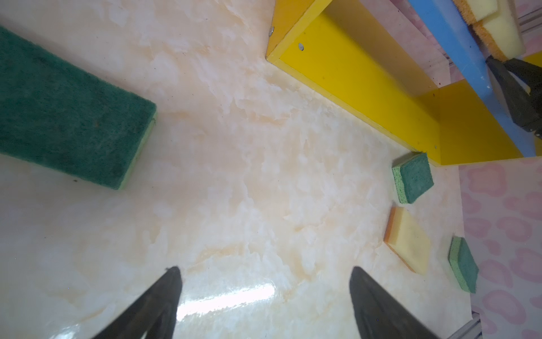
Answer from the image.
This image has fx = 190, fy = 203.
1. Exercise: find the lateral displacement from the fingertips to the green sponge at column 415, row 181. [inches] No need to be exact. Format: JSON Count right as positive.
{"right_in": 12}
2. What is the forward (approach-axis) distance from the jaw tips to the yellow sponge at column 411, row 240? [inches] No need to be exact. Format: JSON
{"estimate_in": 7}
3. In which lateral direction, left or right, does the yellow sponge at column 411, row 240 sit relative to the gripper? Format: JSON
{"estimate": "right"}
4. Robot, how far forward along the approach axis is the green sponge at column 415, row 181 from your fingertips? [inches] No need to be exact. Format: JSON
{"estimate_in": 10}
